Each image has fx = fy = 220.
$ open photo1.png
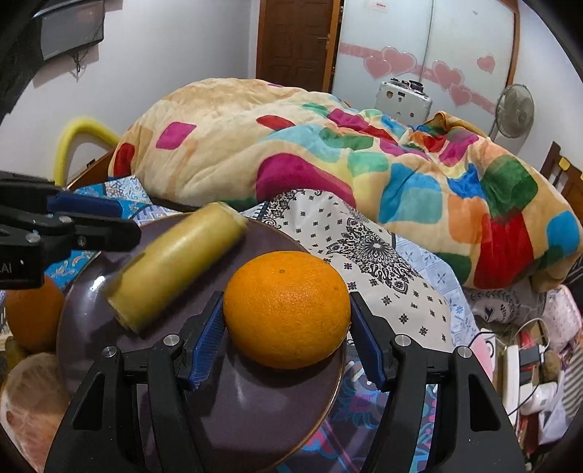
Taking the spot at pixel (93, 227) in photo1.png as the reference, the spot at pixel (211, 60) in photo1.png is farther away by 1360 millimetres.
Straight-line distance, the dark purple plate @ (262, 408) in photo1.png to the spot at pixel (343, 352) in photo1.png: 53 millimetres.
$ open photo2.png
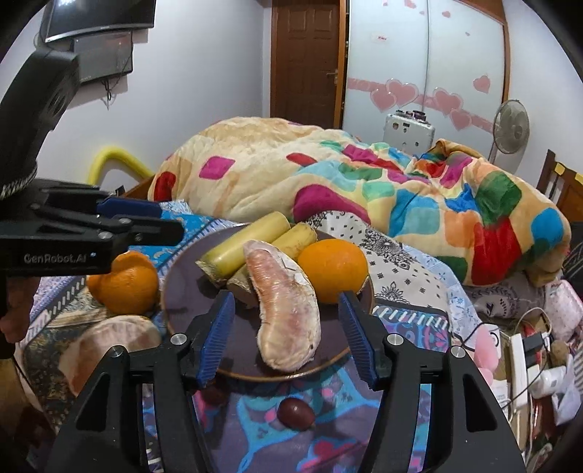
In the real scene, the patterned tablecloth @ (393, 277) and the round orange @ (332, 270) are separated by 91 millimetres, point to point.
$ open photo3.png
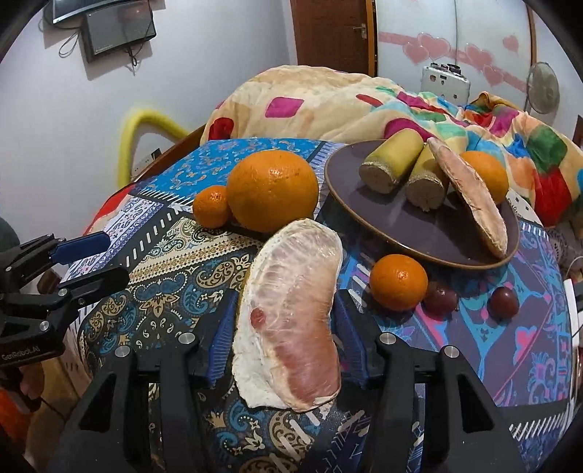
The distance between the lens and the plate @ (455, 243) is 132 millimetres.
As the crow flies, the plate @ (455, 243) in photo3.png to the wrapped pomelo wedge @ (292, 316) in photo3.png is 130 millimetres.
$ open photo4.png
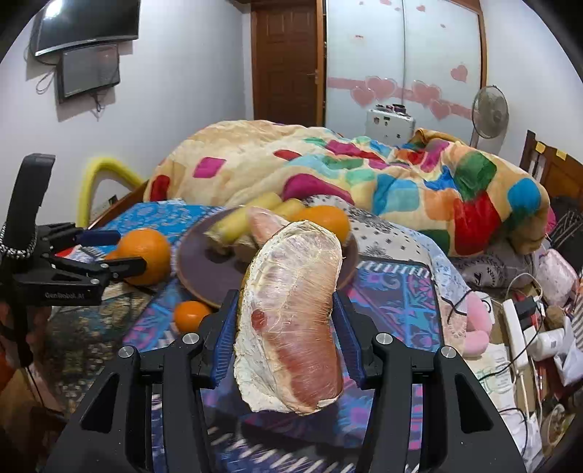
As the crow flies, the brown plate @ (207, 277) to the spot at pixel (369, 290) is 160 millimetres.
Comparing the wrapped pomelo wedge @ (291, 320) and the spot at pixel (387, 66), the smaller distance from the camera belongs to the wrapped pomelo wedge @ (291, 320).
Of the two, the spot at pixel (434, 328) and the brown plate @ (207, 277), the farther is the brown plate @ (207, 277).
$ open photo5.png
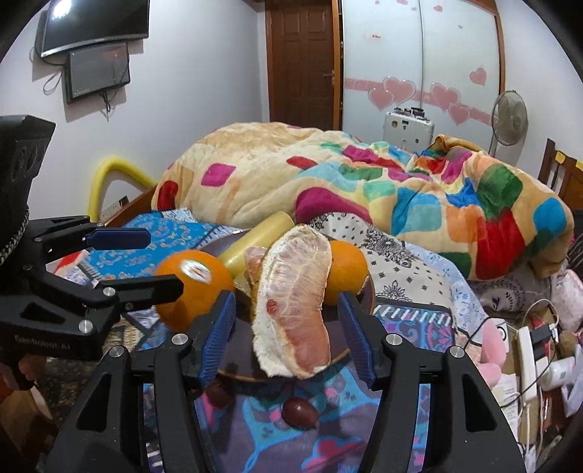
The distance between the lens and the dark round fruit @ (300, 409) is 118 millimetres.
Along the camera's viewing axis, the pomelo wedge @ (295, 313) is 137 millimetres out.
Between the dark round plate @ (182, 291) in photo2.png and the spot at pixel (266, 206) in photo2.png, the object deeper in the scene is the spot at pixel (266, 206) in photo2.png.
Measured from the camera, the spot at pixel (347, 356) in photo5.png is 161 millimetres away.
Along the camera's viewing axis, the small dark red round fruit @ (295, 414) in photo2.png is 113 millimetres out.
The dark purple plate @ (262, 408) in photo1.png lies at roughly 93 millimetres from the camera.
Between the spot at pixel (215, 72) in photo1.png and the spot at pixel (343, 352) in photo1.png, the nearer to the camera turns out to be the spot at pixel (343, 352) in photo1.png.
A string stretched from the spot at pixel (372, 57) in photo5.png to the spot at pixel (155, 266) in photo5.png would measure 2065 millimetres.
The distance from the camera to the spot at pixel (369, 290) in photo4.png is 207 millimetres.
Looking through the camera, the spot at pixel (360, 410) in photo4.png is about 116 millimetres away.
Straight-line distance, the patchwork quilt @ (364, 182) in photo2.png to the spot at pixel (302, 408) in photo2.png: 510 millimetres.
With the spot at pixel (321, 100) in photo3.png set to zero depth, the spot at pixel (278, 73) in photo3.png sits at 106 millimetres.
